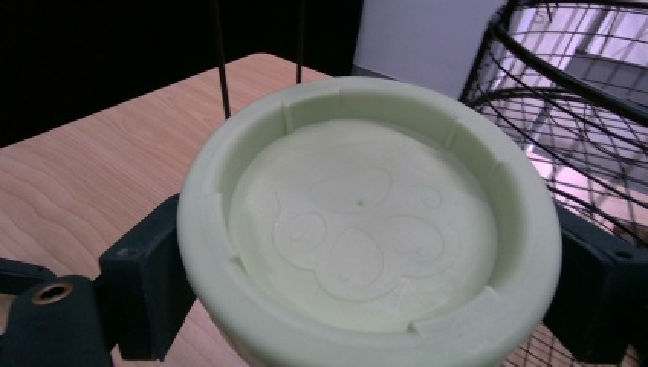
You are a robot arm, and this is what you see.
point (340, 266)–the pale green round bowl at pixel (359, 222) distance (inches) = 0.5
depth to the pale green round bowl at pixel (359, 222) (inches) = 2.9
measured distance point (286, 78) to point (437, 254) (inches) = 18.3
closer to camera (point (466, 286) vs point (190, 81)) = point (466, 286)
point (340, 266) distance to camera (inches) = 2.7
